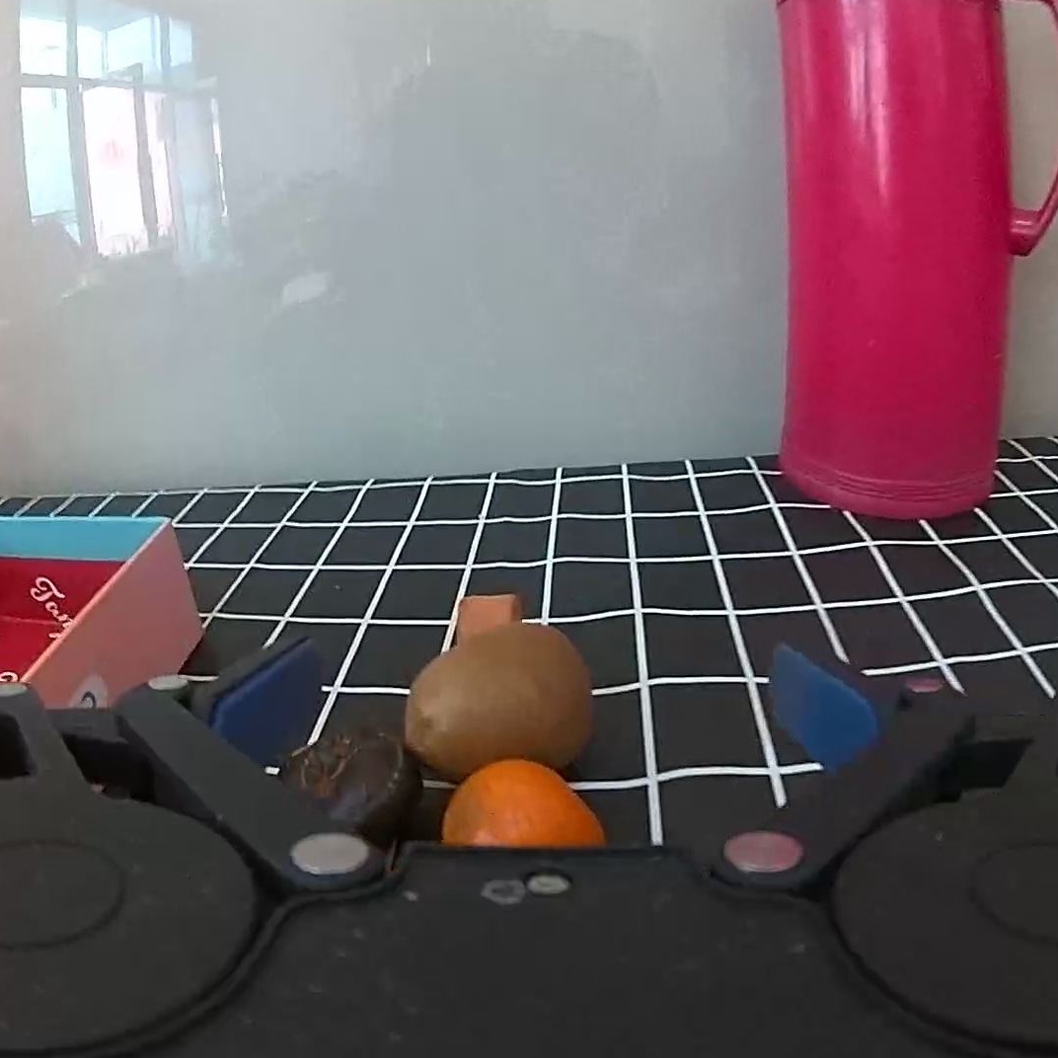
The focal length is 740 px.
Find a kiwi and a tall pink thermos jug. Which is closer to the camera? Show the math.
Kiwi: at (508, 695), depth ≈ 19.5 cm
Tall pink thermos jug: at (909, 232), depth ≈ 31.7 cm
Compare the depths: 19.5 < 31.7
Closer to the camera: kiwi
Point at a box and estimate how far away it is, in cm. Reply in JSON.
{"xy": [59, 597], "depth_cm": 29.6}
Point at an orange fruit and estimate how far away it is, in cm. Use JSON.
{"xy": [508, 801], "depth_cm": 16.3}
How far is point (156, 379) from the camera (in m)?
0.476
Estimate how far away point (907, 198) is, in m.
0.311
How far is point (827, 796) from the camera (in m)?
0.064
